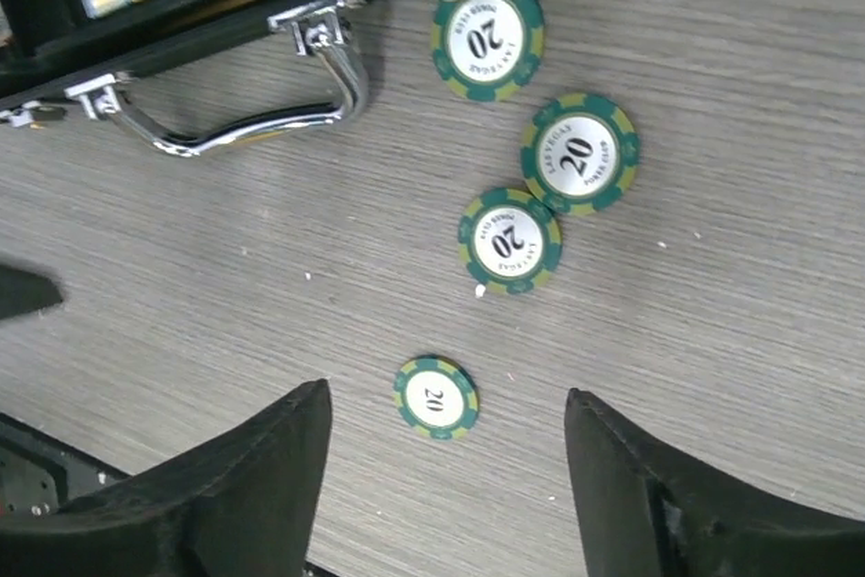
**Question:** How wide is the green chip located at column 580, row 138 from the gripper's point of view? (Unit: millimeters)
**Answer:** 39 mm

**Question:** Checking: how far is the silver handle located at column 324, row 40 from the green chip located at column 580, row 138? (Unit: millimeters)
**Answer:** 89 mm

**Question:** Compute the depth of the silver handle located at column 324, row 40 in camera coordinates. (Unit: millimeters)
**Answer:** 190 mm

